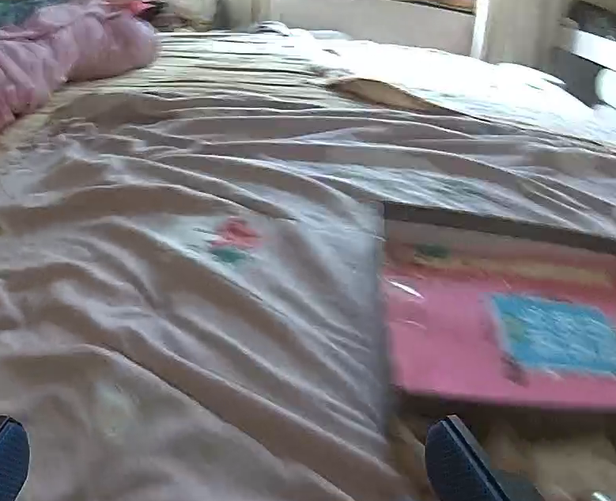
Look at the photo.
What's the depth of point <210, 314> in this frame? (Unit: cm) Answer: 32.8 centimeters
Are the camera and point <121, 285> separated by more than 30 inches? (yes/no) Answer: no
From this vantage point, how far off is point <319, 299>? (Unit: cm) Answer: 35.8 centimeters
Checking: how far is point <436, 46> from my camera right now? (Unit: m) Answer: 2.719 meters
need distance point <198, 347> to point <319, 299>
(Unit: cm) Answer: 10.0 centimeters
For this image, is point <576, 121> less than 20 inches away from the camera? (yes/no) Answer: no
